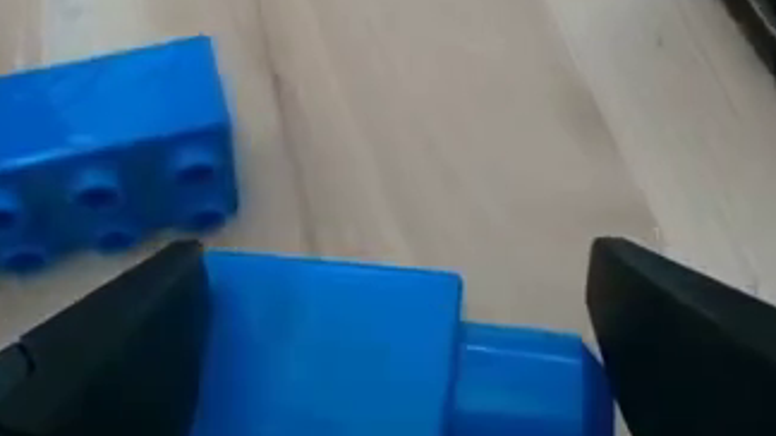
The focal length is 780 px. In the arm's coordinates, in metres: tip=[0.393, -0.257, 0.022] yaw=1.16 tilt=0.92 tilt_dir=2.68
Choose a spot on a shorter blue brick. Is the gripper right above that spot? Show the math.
Shorter blue brick: pixel (350, 394)
Spot straight below the gripper: (391, 265)
Error right in the image ≈ -0.006 m
Error up in the image ≈ -0.018 m
Image right, in the arm's axes = (cos(yaw), sin(yaw)) = (cos(1.16), sin(1.16)) = (0.399, 0.917)
Image up, in the arm's axes = (-sin(yaw), cos(yaw)) = (-0.917, 0.399)
Move = error right × image right + error up × image up = -0.006 × (0.399, 0.917) + (-0.018) × (-0.917, 0.399) = (0.014, -0.013) m
New position = tip + move = (0.393, -0.257) + (0.014, -0.013) = (0.407, -0.270) m
Distance to move = √(0.014² + (-0.013)²) = 0.019 m
Lined up (within 0.02 m)? 0.019 < 0.02, so yes
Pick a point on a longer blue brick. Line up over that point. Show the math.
Longer blue brick: pixel (29, 159)
Spot straight below the gripper: (391, 265)
Error right in the image ≈ -0.054 m
Error up in the image ≈ 0.017 m
Image right, in the arm's axes = (cos(yaw), sin(yaw)) = (cos(1.16), sin(1.16)) = (0.399, 0.917)
Image up, in the arm's axes = (-sin(yaw), cos(yaw)) = (-0.917, 0.399)
Move = error right × image right + error up × image up = -0.054 × (0.399, 0.917) + 0.017 × (-0.917, 0.399) = (-0.037, -0.043) m
New position = tip + move = (0.393, -0.257) + (-0.037, -0.043) = (0.356, -0.300) m
Distance to move = √((-0.037)² + (-0.043)²) = 0.057 m
Lined up already (within 0.02 m)? 0.057 ≥ 0.02, so no
